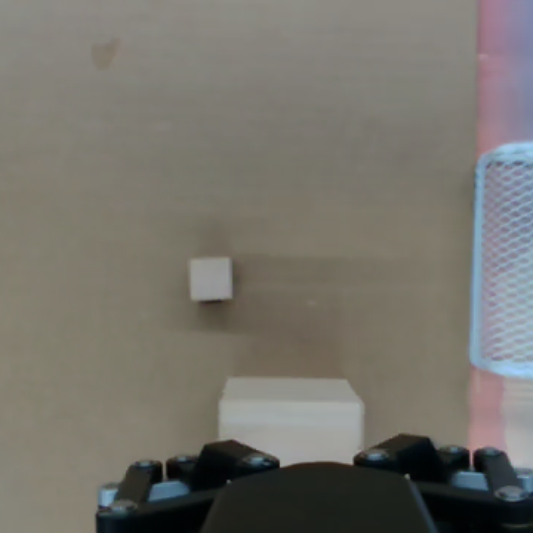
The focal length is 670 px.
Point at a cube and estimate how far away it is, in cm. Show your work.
Position in the image: (212, 279)
Opposite edges: (188, 279), (233, 279)
Size in pixels = 233 - 188 = 45 px
Real size ≈ 2.1 cm
Distance = focal length * real size / size in pixels = 670 * 2.1 / 45 = 31.3 cm
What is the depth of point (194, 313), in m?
0.336
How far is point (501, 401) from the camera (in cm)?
35.6
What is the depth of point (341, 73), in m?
0.340
